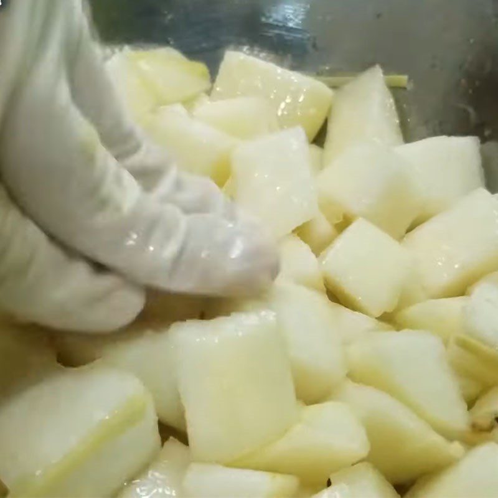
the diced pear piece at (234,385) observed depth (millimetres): 277
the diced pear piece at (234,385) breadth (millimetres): 25
